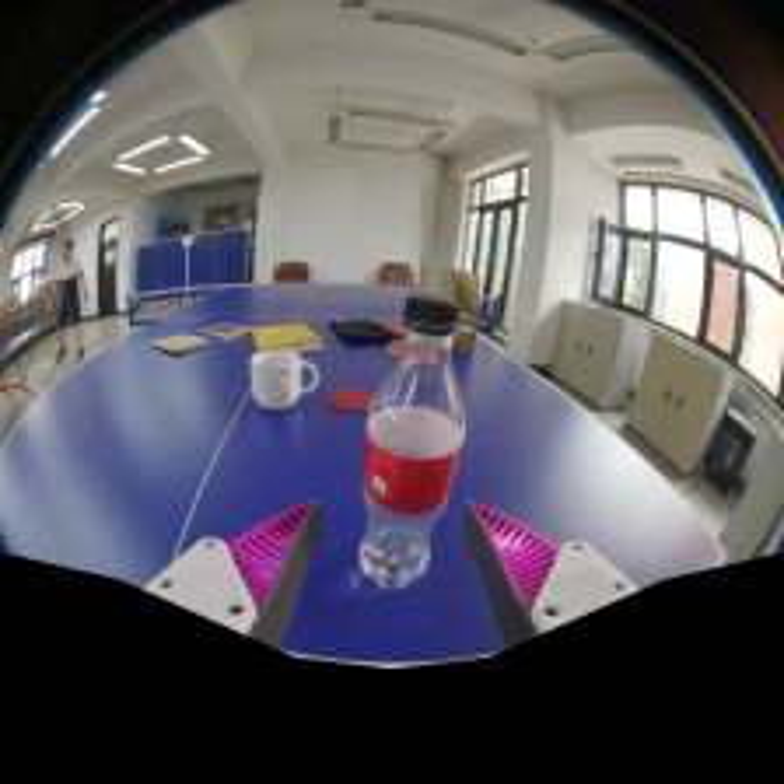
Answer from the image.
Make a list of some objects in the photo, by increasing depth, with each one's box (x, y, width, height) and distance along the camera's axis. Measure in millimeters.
- clear plastic bottle: [360, 294, 106, 294], 172 mm
- white mug: [252, 350, 66, 60], 486 mm
- red round coaster: [329, 388, 42, 25], 579 mm
- yellow book: [252, 322, 70, 28], 874 mm
- cardboard box: [441, 270, 42, 84], 948 mm
- black pouch: [329, 318, 63, 25], 1026 mm
- beige metal cabinet: [550, 301, 98, 109], 2482 mm
- brown chair: [273, 262, 39, 22], 5437 mm
- brown chair: [378, 262, 35, 25], 6085 mm

